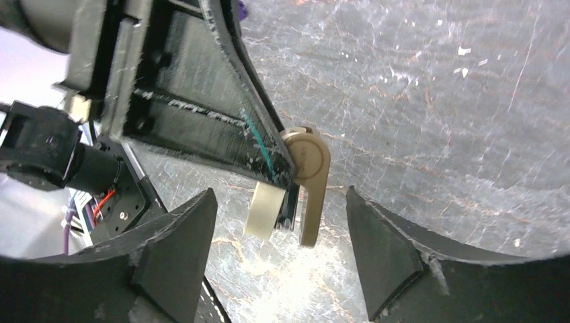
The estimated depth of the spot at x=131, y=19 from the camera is 11.3 cm.
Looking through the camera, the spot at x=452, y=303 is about 5.9 cm away.
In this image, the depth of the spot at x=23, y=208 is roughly 51.4 cm.
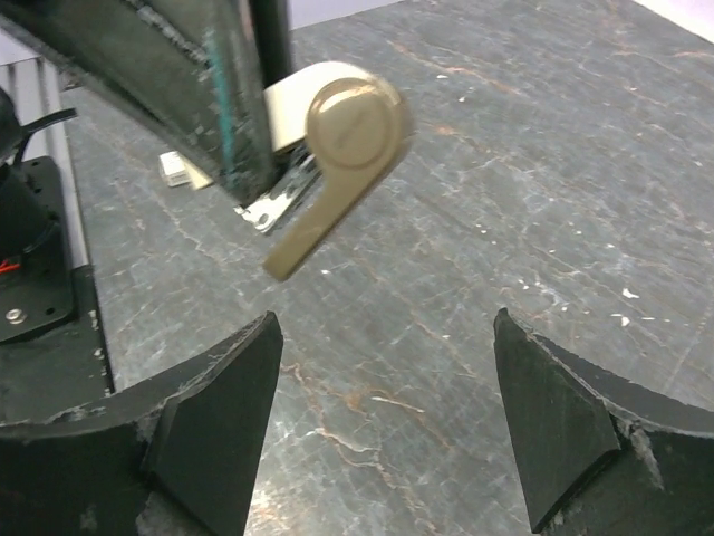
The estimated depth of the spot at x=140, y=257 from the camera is 39.6 cm.
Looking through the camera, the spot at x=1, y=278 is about 38.0 cm away.
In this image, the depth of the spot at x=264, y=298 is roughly 36.2 cm.
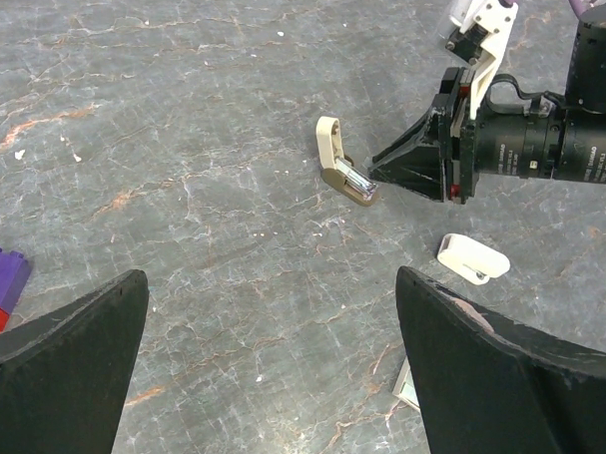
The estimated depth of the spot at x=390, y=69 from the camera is 56.6 cm.
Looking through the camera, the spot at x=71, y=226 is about 35.7 cm away.
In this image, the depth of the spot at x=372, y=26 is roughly 58.7 cm.
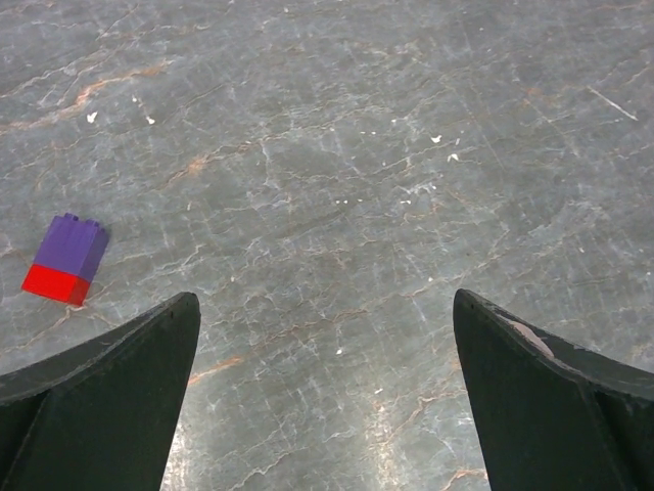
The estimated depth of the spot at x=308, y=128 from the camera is 41.1 cm.
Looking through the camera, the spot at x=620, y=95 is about 50.1 cm away.
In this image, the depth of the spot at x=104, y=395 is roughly 8.7 cm.
